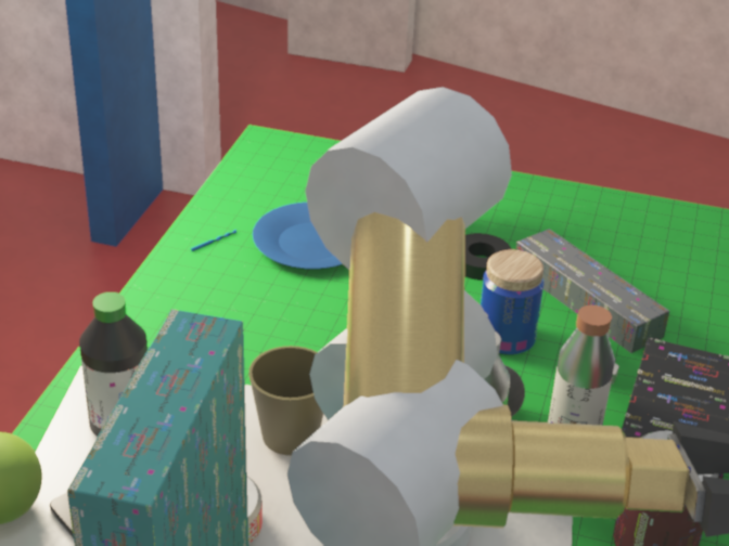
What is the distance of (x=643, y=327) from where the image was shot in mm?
1367

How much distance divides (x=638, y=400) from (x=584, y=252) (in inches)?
11.22

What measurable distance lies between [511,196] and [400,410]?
0.841 meters

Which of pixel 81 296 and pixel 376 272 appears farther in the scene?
pixel 81 296

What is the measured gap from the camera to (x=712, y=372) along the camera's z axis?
49.60 inches

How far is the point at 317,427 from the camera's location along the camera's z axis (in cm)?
122.1

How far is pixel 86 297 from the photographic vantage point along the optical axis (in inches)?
110.18

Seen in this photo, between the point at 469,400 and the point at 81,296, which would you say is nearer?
the point at 469,400

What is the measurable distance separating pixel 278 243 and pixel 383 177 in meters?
0.644

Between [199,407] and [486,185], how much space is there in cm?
27.5

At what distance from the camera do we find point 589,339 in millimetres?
1158

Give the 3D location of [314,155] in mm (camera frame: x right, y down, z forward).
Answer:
(-68, -158, 1700)

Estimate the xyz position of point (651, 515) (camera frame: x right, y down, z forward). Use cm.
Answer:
(24.4, 20.7, 108.9)

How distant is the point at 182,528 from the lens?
83.7cm

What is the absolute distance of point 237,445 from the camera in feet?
3.122

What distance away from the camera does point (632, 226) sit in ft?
5.201

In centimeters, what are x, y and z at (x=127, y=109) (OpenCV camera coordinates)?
(-53.8, -37.1, 286.4)

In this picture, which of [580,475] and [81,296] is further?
[81,296]

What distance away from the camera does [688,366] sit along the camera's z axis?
1265 mm

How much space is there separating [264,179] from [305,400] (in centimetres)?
53.4

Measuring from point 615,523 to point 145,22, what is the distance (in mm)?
2025
